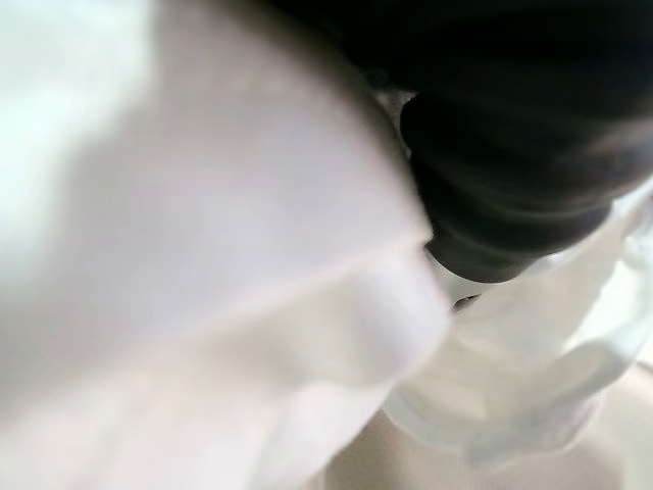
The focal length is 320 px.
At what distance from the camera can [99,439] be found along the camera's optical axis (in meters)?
0.082

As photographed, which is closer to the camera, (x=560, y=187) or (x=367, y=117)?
(x=367, y=117)

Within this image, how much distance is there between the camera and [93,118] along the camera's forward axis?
0.070 meters

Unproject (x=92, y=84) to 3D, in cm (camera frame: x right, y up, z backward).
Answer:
(-5.2, 3.9, -6.9)

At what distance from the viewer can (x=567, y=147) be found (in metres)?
0.070

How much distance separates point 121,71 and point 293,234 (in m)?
0.051

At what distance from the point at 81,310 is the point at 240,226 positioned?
40 mm

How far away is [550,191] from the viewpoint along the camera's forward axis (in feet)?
0.250

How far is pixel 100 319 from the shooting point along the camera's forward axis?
73mm

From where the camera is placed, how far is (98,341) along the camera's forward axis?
0.074m

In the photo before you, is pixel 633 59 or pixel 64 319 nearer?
pixel 633 59

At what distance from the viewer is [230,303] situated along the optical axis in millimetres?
79

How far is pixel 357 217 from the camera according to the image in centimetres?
8.8

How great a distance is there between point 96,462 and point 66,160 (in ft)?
0.244

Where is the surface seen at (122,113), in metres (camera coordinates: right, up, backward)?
(-0.047, 0.033, -0.072)

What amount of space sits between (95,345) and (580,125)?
4.53 inches

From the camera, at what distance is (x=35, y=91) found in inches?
2.61

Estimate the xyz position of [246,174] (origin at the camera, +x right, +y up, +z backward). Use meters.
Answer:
(-0.022, 0.023, -0.081)

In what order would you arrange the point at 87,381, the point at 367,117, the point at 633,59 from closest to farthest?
the point at 633,59
the point at 367,117
the point at 87,381

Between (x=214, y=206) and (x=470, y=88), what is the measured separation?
0.208ft

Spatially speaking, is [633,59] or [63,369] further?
[63,369]

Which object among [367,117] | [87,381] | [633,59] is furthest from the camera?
[87,381]
